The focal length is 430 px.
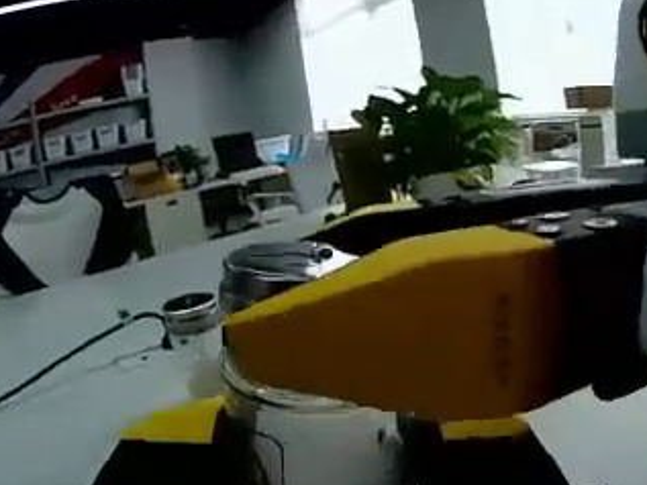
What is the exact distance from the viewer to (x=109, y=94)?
4512 millimetres

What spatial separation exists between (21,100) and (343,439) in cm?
559.2

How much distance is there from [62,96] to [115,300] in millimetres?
4750

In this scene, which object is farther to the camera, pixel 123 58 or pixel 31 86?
pixel 123 58

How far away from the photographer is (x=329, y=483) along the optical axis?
8.0cm

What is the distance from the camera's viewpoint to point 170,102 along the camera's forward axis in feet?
15.85

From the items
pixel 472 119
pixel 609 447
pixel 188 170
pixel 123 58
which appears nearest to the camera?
pixel 609 447

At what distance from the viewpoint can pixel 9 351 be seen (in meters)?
0.59

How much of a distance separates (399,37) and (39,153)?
3996 millimetres

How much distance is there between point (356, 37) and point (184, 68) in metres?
2.53

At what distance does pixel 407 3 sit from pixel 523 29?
1.05 m

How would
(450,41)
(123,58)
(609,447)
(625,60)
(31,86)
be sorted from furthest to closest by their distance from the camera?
(123,58) > (31,86) > (450,41) > (609,447) > (625,60)

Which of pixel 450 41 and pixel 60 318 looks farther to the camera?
pixel 450 41

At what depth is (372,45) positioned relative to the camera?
3.31 meters

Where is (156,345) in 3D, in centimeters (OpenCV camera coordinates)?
(-24.5, 15.4, 58.5)

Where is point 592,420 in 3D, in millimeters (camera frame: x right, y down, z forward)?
(225, 155, 288)

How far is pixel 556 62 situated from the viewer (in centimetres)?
203.6

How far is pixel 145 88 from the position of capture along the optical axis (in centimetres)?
463.3

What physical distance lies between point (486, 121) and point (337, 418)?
2.934ft

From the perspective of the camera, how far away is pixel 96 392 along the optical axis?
0.46m

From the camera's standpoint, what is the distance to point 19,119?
393.0cm

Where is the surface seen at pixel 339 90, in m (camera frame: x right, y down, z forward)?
(0.152, -1.427, 3.863)

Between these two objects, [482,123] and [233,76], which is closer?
[482,123]
